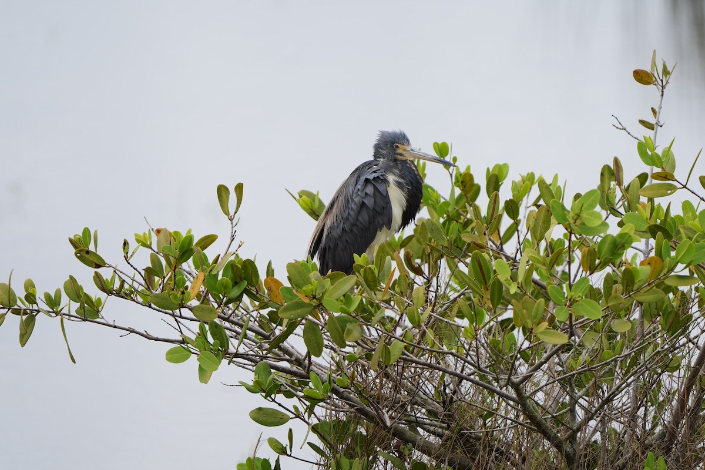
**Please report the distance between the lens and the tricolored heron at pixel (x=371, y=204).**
Roughly 1.73 metres

